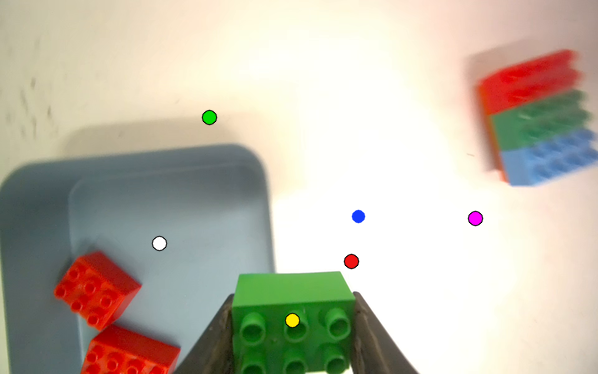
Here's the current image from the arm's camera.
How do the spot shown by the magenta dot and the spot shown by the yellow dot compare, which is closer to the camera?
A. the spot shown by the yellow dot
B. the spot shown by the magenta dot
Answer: A
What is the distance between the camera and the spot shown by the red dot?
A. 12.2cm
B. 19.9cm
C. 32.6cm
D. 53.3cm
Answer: B
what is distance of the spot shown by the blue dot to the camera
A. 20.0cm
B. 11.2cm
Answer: A
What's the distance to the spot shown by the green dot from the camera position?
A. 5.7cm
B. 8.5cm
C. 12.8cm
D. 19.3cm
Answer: D
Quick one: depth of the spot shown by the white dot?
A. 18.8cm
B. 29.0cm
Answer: A
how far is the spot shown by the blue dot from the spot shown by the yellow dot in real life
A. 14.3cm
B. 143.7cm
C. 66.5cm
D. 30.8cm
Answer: A
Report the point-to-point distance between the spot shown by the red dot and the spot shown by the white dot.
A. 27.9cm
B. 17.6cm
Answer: B
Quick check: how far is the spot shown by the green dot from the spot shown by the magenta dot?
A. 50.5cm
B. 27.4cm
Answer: B
